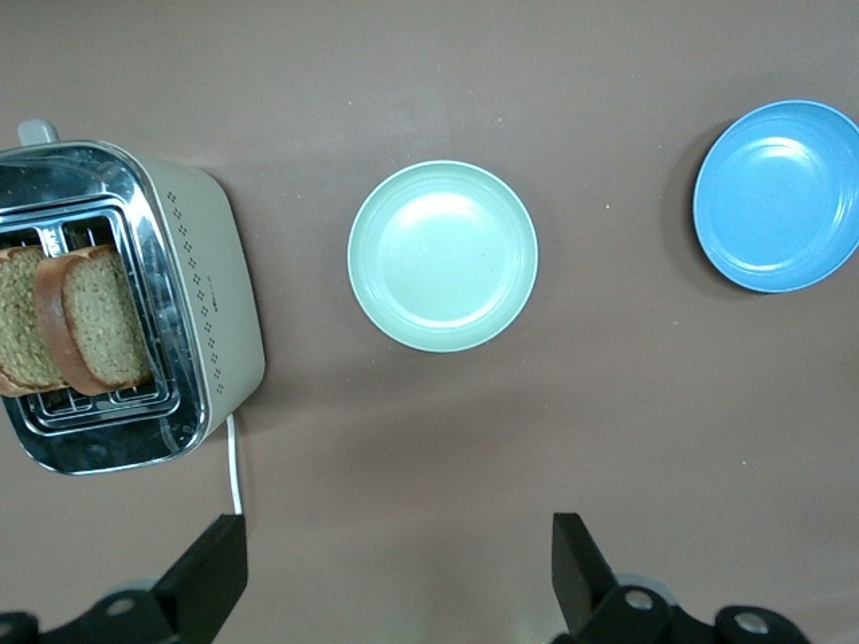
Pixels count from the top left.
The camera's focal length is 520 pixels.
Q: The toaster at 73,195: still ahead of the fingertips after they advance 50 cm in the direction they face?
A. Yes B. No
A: B
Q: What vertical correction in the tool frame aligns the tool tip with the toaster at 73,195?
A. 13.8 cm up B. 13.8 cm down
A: A
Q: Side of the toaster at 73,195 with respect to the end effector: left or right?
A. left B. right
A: A
